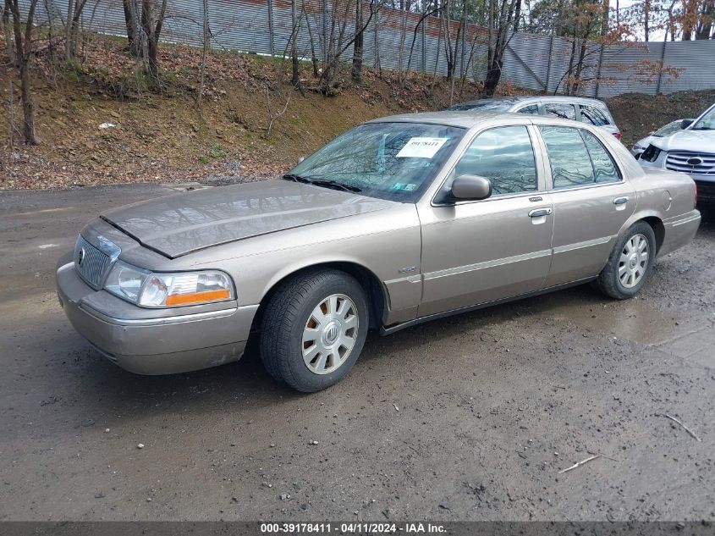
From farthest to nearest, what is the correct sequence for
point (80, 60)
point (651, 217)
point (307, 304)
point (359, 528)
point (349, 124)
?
point (349, 124), point (80, 60), point (651, 217), point (307, 304), point (359, 528)

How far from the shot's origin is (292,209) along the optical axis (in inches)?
146

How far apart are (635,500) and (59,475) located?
8.78 ft

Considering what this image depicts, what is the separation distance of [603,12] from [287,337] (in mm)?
20636

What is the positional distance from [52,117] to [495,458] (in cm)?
1267

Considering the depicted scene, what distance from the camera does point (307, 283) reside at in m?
3.42

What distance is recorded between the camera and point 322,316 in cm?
351

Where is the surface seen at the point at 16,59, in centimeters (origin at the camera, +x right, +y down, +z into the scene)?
(-693, -423, 1233)

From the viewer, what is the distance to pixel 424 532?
2.57 m

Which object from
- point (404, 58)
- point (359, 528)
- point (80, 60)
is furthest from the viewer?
point (404, 58)

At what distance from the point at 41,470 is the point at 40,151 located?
10580 mm

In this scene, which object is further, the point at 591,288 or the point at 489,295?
the point at 591,288

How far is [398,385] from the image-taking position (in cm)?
379

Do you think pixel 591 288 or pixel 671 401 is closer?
pixel 671 401

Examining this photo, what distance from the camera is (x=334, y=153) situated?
480 centimetres

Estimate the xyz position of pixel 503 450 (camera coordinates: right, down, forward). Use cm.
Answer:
(76, 95, 315)

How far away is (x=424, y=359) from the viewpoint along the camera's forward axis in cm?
416

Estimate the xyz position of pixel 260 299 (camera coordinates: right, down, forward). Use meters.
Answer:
(-0.52, 0.17, 3.27)

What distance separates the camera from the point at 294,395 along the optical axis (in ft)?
11.8

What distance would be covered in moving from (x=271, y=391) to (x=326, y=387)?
1.09 ft

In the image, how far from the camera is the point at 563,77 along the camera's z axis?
75.9 ft

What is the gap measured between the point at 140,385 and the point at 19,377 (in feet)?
2.47
